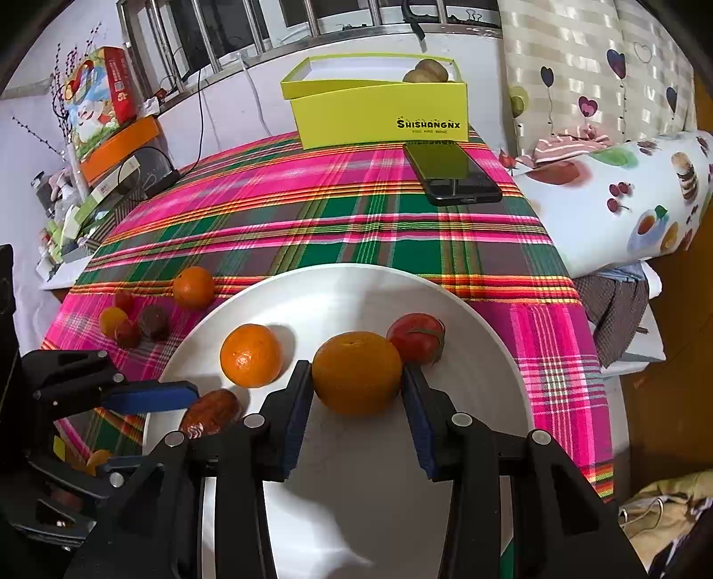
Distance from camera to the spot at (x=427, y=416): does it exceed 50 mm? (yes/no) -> yes
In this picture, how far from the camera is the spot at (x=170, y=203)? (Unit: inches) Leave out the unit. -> 16.2
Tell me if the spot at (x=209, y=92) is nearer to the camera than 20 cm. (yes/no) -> no
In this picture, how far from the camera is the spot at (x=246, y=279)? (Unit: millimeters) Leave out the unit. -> 212
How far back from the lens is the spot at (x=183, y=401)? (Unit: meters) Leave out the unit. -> 0.124
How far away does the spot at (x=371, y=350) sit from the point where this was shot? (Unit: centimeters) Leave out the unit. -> 11.1
